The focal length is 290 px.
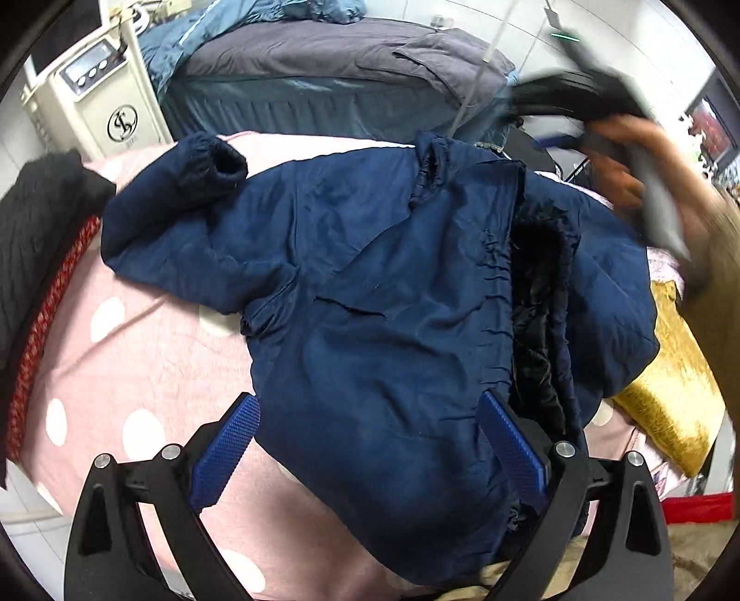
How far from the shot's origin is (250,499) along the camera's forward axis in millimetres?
231

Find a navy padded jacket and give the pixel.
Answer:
[370,301]

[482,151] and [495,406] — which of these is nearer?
[495,406]

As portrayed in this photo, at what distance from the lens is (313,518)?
0.239 m

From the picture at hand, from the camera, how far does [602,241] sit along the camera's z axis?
286 mm

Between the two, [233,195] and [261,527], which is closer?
[261,527]

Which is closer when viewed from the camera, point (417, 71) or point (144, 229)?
point (144, 229)

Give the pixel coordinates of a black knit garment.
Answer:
(33,241)

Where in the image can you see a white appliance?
[97, 102]

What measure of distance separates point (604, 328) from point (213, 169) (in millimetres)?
460

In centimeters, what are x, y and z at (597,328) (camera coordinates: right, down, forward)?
(25.8, 1.8, 24.3)

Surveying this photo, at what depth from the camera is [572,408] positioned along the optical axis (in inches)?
7.52

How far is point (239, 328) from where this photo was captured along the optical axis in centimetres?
28.4

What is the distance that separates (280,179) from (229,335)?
19.7 cm

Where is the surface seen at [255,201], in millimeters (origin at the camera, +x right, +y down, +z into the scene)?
(-139, -136, 308)

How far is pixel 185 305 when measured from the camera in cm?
28.2

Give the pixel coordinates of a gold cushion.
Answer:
(671, 393)

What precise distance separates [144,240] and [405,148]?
38.1 centimetres

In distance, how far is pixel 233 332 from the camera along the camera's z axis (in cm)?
28.2

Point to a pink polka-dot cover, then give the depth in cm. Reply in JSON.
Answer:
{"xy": [139, 352], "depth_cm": 25.4}

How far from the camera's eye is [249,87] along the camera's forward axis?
2.421 feet

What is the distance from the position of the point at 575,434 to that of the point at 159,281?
0.441m
